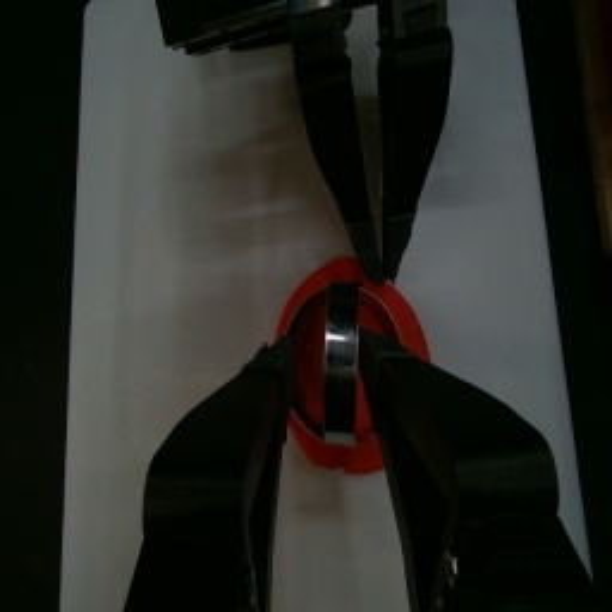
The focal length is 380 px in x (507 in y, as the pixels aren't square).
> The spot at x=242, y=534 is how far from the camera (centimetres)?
The camera is 7.1 cm from the spot at x=242, y=534.
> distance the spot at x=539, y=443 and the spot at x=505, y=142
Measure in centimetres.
About 17.8 cm, straight-line.
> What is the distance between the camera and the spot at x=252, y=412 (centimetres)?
Somewhere near 8.8 cm.
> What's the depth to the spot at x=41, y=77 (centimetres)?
It's roughly 25.2 cm from the lens.
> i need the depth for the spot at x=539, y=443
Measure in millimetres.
Depth: 73 mm.
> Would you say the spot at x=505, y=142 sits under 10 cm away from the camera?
No
